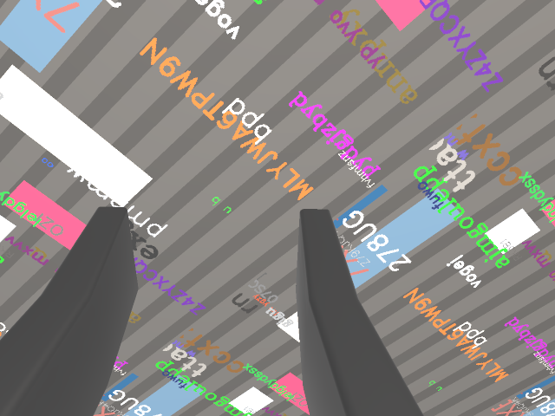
### Relative to the TCP, is the surface at 71,152 off to the right? (Y/N)
N

### Relative to the TCP, is the surface at 17,211 off to the right? (Y/N)
N

### How far should I advance the hand so its fingertips are level with the surface at 71,152, in centimeters? A rough figure will do.
9

